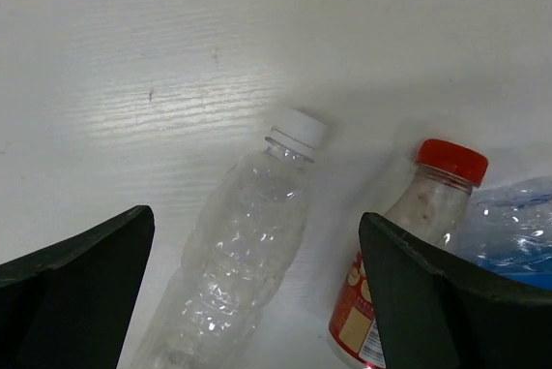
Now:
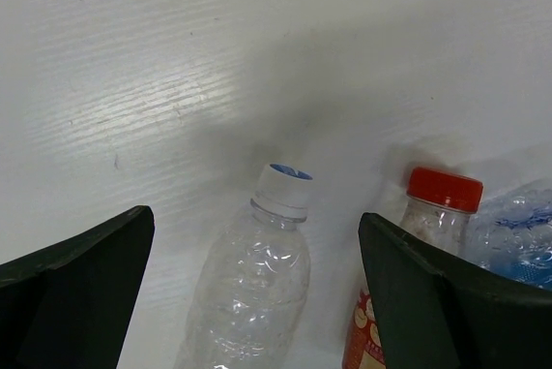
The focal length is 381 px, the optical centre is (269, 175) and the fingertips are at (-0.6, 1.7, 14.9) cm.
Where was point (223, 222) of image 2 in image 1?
[234, 159]
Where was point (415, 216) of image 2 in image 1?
[420, 182]
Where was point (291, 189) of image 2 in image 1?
[307, 129]
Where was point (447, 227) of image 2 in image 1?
[450, 195]
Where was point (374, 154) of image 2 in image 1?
[389, 124]
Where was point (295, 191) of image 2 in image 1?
[310, 131]
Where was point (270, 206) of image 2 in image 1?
[284, 141]
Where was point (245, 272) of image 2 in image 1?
[245, 213]
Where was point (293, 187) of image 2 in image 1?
[308, 128]
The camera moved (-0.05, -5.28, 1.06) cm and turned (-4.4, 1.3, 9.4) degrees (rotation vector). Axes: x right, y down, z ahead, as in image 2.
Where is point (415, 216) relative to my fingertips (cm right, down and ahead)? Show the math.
In image 1: (420, 182)
Lens distortion: small
With the camera's turn undone = (420, 182) rotated by (4.4, -1.3, -9.4) degrees = (407, 129)
Disparity in y = 129 - 216 = -87 px
Pixels from centre = 129 - 175 = -46 px
Depth = (focal length * move down - pixels from centre * move ahead) / disparity = (381 * (-5.28) - (-46) * 1.06) / (-87) = (-2011.68 - (-48.76)) / (-87) = -1962.92 / (-87) = 22.6 cm
Right of the camera = (x - centre x) * depth / focal length = (415 - 269) * 22.6 / 381 = 8.7 cm
Down from the camera = (y - centre y) * depth / focal length = (216 - 175) * 22.6 / 381 = 2.4 cm
From the fingertips = (right, down, depth) - fingertips = (8.7, 2.4, 22.6) - (-0.6, 1.7, 14.9) = (9.3, 0.7, 7.7) cm
If I closed now, would that point be between the fingertips? no
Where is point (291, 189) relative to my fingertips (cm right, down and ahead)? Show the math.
In image 1: (307, 129)
Lens distortion: small
With the camera's turn undone = (307, 129) rotated by (4.4, -1.3, -9.4) degrees = (288, 94)
Disparity in y = 94 - 189 = -95 px
Pixels from centre = 94 - 175 = -81 px
Depth = (focal length * move down - pixels from centre * move ahead) / disparity = (381 * (-5.28) - (-81) * 1.06) / (-95) = (-2011.68 - (-85.86)) / (-95) = -1925.82 / (-95) = 20.3 cm
Right of the camera = (x - centre x) * depth / focal length = (291 - 269) * 20.3 / 381 = 1.2 cm
Down from the camera = (y - centre y) * depth / focal length = (189 - 175) * 20.3 / 381 = 0.7 cm
From the fingertips = (right, down, depth) - fingertips = (1.2, 0.7, 20.3) - (-0.6, 1.7, 14.9) = (1.8, -1.0, 5.4) cm
If I closed now, would that point be between the fingertips? no
